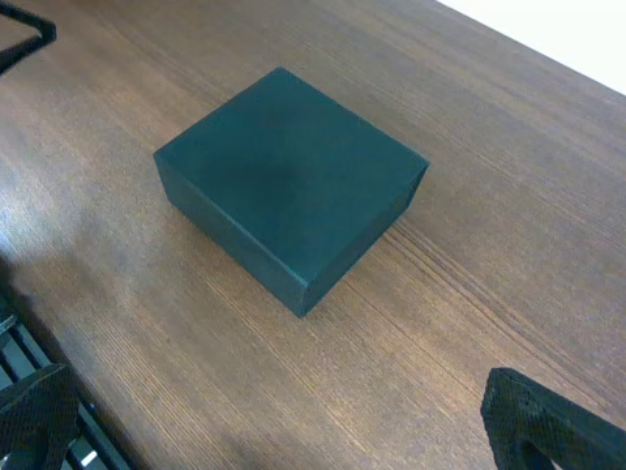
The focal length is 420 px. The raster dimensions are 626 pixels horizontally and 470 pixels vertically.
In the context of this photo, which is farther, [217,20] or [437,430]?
[217,20]

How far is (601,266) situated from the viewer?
47.8cm

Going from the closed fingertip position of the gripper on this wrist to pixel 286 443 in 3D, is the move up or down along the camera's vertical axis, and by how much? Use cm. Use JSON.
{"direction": "down", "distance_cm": 14.6}

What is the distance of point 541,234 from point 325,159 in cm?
26.6

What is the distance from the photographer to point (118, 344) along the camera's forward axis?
0.39m

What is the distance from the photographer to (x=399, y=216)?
19.25 inches

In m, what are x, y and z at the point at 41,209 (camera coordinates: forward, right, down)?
(0.460, -0.312, -0.029)

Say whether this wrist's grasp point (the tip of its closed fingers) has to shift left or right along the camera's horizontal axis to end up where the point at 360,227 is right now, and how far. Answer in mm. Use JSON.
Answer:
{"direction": "right", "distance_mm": 49}

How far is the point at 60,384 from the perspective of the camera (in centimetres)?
8.5

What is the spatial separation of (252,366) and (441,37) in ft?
1.85

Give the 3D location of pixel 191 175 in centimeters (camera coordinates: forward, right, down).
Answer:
(39.4, -11.6, -5.6)

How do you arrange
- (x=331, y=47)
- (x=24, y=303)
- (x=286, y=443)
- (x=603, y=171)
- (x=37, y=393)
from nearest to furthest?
1. (x=37, y=393)
2. (x=286, y=443)
3. (x=24, y=303)
4. (x=603, y=171)
5. (x=331, y=47)

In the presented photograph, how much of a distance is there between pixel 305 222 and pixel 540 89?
44.5 centimetres

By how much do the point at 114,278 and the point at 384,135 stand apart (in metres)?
0.32

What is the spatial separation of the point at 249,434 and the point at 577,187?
0.47 m

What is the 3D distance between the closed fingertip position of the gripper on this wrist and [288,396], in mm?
311

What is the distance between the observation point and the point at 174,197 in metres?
0.45

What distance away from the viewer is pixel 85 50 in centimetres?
59.8

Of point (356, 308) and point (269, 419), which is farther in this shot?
point (356, 308)

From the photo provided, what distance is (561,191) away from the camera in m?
0.53

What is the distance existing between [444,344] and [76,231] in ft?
1.33

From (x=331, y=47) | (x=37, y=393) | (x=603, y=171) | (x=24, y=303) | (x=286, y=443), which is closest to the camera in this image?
(x=37, y=393)

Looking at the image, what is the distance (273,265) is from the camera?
14.63 inches

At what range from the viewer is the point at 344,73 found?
0.61m

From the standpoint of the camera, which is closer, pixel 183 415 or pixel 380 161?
pixel 183 415

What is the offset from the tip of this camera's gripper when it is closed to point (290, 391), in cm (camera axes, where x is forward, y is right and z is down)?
(29.2, -1.4, 10.8)

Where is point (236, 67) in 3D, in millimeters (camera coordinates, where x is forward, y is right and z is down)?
(598, -110, -241)
